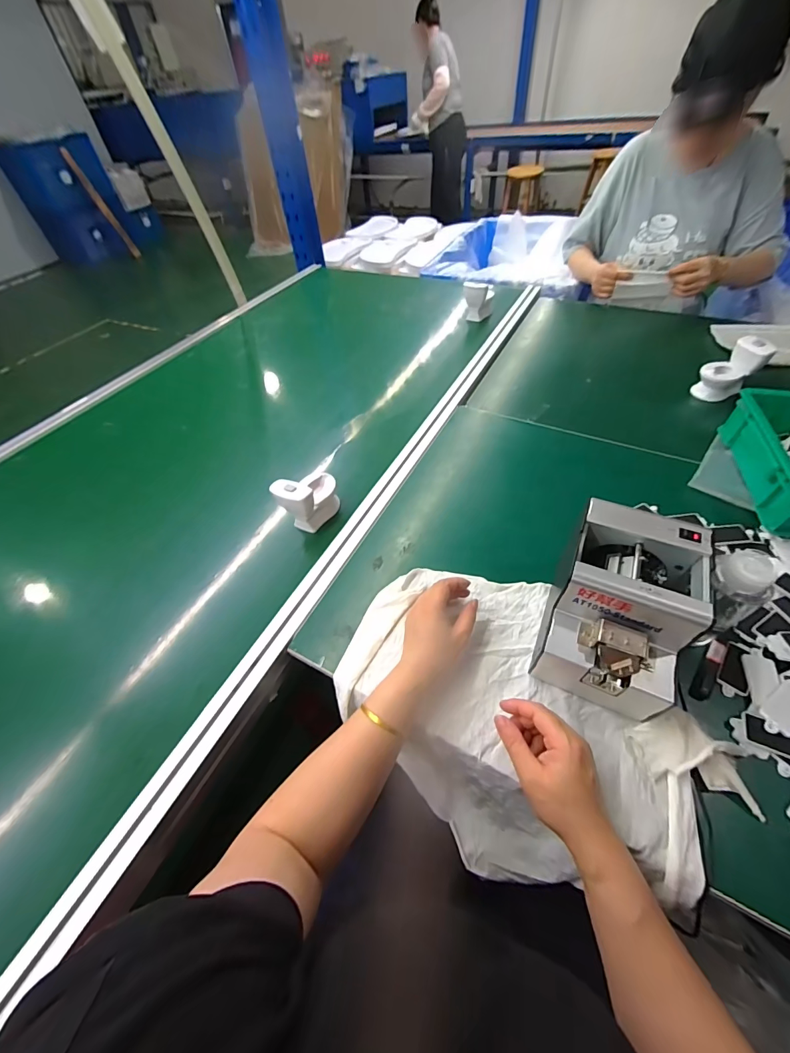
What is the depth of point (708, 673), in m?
0.442
